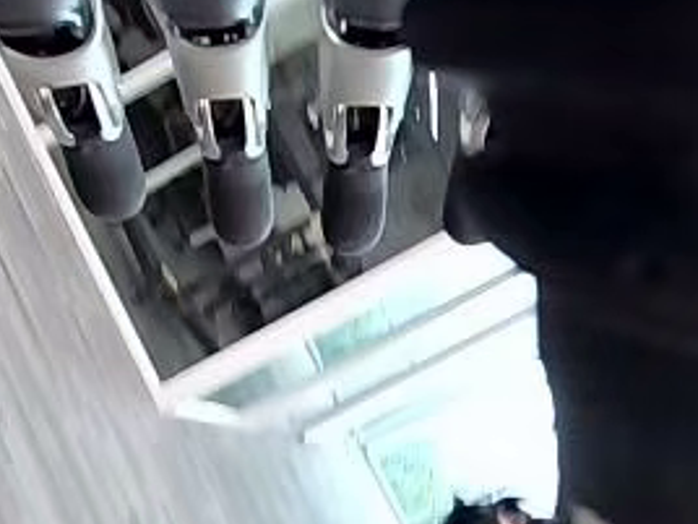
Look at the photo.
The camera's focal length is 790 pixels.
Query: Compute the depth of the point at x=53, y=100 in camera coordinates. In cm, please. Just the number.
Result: 14.7
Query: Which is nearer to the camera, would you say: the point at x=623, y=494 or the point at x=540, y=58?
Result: point at x=540, y=58
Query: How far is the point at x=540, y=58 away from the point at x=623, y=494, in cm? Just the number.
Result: 5.0
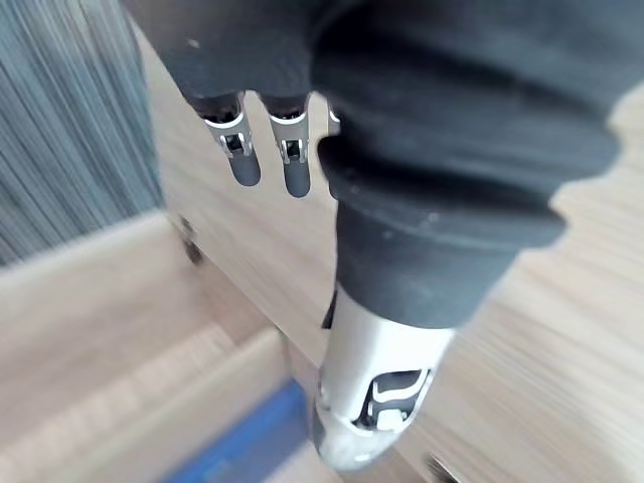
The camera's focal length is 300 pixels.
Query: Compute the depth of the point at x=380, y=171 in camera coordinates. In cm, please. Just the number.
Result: 5.1
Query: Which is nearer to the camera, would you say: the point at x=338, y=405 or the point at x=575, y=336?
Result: point at x=338, y=405
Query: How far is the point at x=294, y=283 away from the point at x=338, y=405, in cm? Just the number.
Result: 26.6
